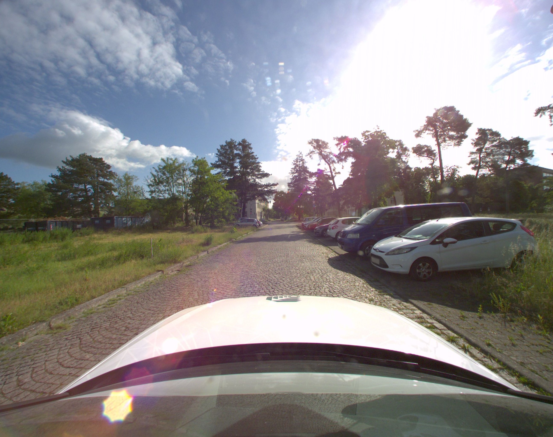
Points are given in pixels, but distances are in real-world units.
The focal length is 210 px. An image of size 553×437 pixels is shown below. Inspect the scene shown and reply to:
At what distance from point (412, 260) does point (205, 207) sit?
26.6 meters

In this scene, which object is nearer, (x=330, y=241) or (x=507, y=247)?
(x=507, y=247)

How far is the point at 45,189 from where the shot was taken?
5022 centimetres

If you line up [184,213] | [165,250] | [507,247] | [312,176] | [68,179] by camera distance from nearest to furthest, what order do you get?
1. [507,247]
2. [165,250]
3. [184,213]
4. [68,179]
5. [312,176]

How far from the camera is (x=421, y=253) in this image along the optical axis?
16.4 ft

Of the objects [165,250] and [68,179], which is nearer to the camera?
[165,250]

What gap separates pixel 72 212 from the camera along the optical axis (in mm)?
48294

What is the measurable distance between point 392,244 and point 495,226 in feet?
8.92

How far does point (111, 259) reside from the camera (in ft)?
22.2

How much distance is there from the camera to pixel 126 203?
55095 mm

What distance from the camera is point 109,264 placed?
6373 mm

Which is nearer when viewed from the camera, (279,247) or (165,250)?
(165,250)

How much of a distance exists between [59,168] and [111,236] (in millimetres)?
47763

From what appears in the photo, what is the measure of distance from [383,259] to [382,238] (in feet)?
3.98

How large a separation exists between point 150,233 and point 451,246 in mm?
24151

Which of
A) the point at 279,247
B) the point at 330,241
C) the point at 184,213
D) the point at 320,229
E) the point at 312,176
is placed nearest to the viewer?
the point at 279,247

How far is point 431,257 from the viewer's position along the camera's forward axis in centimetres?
497

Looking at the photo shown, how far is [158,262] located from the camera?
6.98 m

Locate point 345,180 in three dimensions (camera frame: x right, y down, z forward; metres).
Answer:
(10.32, -5.80, 32.94)

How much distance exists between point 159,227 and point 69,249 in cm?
1836

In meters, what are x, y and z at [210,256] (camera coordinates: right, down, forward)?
(-2.98, 1.66, 8.85)

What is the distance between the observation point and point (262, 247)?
10416 mm

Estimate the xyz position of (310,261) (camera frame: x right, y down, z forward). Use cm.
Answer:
(106, 154, 737)
